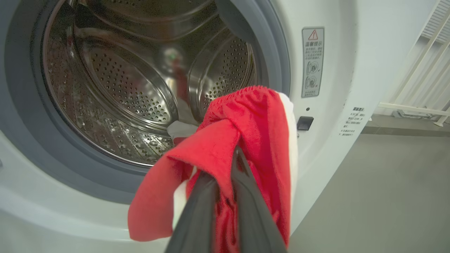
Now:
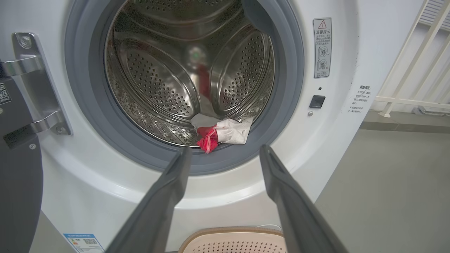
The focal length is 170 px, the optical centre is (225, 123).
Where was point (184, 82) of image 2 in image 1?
[159, 86]
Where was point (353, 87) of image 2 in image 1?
[346, 109]
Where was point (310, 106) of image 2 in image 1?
[297, 128]
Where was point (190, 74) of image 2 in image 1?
[166, 78]
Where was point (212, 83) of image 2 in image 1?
[191, 88]
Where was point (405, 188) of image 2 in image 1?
[386, 194]
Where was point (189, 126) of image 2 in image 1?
[166, 135]
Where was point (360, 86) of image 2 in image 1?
[354, 108]
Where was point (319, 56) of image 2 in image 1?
[307, 72]
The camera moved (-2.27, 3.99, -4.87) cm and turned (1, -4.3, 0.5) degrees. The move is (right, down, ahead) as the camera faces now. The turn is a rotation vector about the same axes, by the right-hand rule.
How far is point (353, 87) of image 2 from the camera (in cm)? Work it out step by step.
Same point in image 1: (346, 109)
Lens distortion: small
Without the rotation = (346, 109) rotated by (-1, 4.3, -0.5) degrees = (366, 110)
Parallax in y = 110 - 87 = 23 px
Pixels from centre = 110 - 123 = -13 px
Depth = (focal length · move down - pixels from centre · move ahead) / parallax = (170 · 3.99 - (-13) · (-4.87)) / 23 = (678.3 - 63.31) / 23 = 614.99 / 23 = 26.7 cm
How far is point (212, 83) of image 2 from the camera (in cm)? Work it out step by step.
Same point in image 1: (191, 88)
Lens distortion: small
Without the rotation = (191, 88) rotated by (-1, 4.3, -0.5) degrees = (204, 92)
Parallax in y = 92 - 83 = 9 px, too small to triangulate
Depth ≈ 59.9 cm
